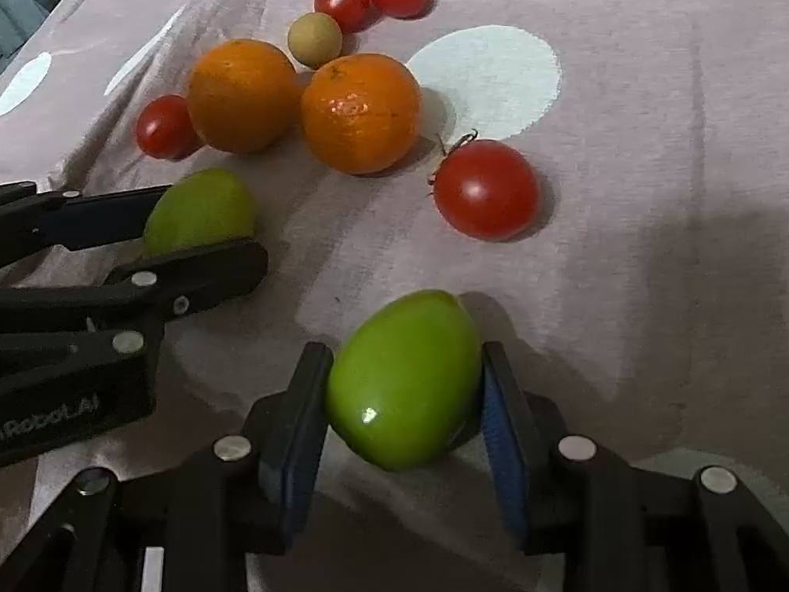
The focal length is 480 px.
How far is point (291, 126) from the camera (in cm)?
18.2
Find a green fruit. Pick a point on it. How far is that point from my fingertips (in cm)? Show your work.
Where the fingertips would meet: at (412, 368), depth ≈ 12.9 cm
Green fruit: at (403, 384), depth ≈ 9.4 cm
Ahead = object depth - fingertip depth = 9.4 - 12.9 = -3.5 cm
Right of the fingertips ≈ -0.2 cm
Down from the fingertips ≈ -0.7 cm
Total distance = √(ahead² + right² + down²) = √((-3.5)² + (-0.2)² + (-0.7)²) = 3.6 cm
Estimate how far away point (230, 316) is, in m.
0.153
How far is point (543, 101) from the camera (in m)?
0.172
